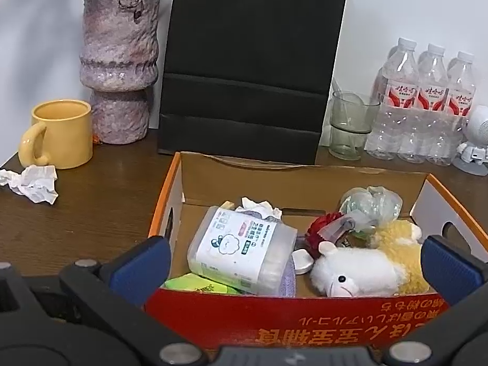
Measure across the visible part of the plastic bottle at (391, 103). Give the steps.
Physical size ≈ 22.4 cm
Opposite edges: (378, 158), (408, 39)
Apparent size = √((408 - 378)² + (158 - 39)²) = 123 px
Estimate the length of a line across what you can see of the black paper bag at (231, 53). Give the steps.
Physical size ≈ 24.8 cm
Opposite edges: (167, 44), (332, 68)
Apparent size = √((332 - 167)² + (68 - 44)²) = 167 px
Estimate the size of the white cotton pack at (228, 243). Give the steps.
Physical size ≈ 8.2 cm
Opposite edges: (196, 232), (286, 264)
Apparent size = √((286 - 196)² + (264 - 232)²) = 96 px
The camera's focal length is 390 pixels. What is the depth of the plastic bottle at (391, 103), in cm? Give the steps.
Distance = focal length · physical size / apparent size = 390 · 22.4 / 123 = 71.0 cm
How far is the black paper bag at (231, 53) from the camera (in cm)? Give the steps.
Distance = focal length · physical size / apparent size = 390 · 24.8 / 167 = 57.9 cm
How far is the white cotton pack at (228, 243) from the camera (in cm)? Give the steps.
Distance = focal length · physical size / apparent size = 390 · 8.2 / 96 = 33.3 cm
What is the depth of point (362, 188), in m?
0.50
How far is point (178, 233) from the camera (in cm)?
41.8
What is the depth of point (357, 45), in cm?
69.2
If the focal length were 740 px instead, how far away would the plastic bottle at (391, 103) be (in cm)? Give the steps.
Distance = focal length · physical size / apparent size = 740 · 22.4 / 123 = 134.8 cm
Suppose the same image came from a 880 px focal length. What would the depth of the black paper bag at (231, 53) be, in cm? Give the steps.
Distance = focal length · physical size / apparent size = 880 · 24.8 / 167 = 130.7 cm
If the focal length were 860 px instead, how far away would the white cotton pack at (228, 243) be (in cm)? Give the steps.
Distance = focal length · physical size / apparent size = 860 · 8.2 / 96 = 73.5 cm
